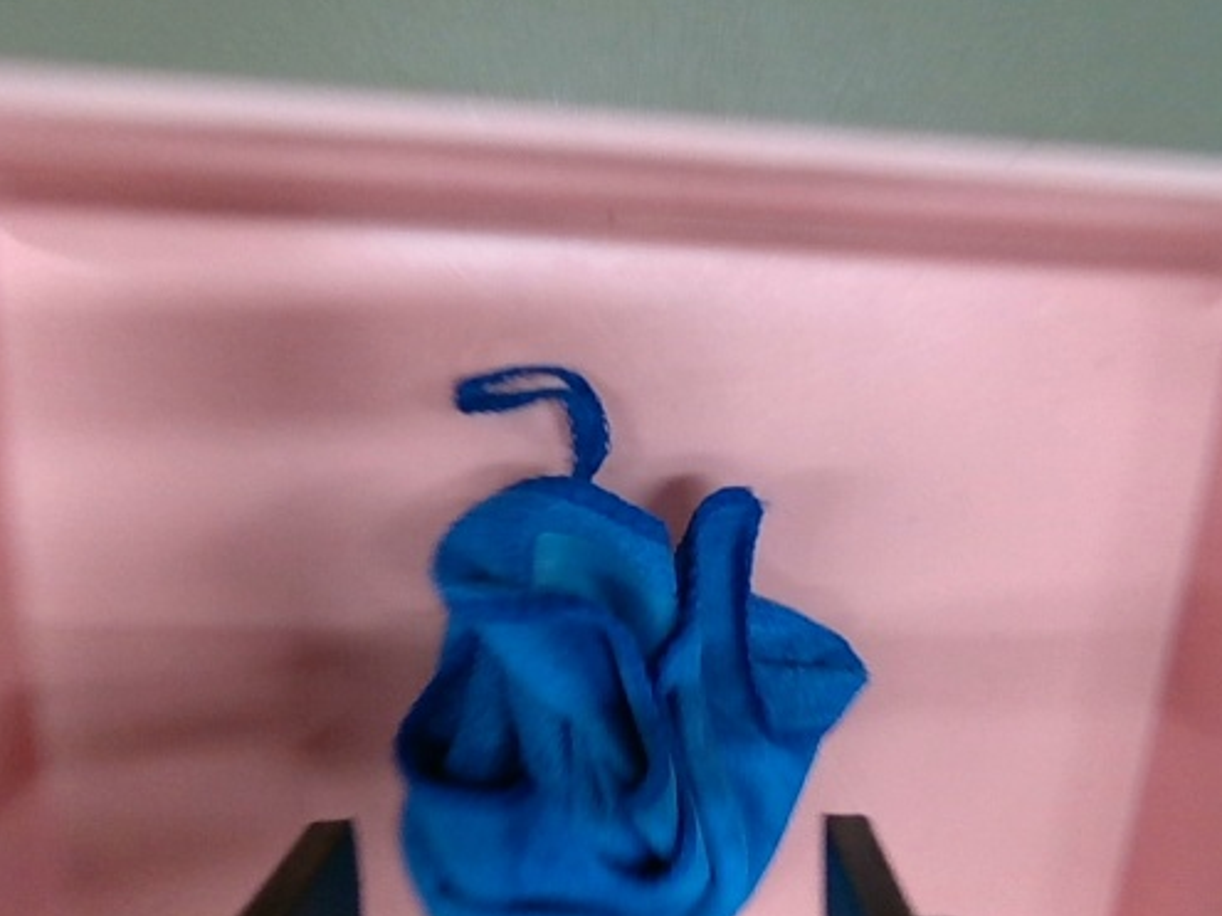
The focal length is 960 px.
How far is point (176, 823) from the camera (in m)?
0.249
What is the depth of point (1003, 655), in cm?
26.1
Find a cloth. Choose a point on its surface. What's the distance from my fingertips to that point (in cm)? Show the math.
Where the fingertips would meet: at (590, 847), depth ≈ 16.4 cm
Cloth: at (611, 741), depth ≈ 20.3 cm
Forward = object depth − fingertip depth = 20.3 − 16.4 = 3.9 cm
Right of the fingertips ≈ 0.2 cm
Down from the fingertips ≈ -0.8 cm
Total distance = √(forward² + right² + down²) = √(3.9² + 0.2² + (-0.8)²) = 4.0 cm
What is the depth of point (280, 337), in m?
0.218
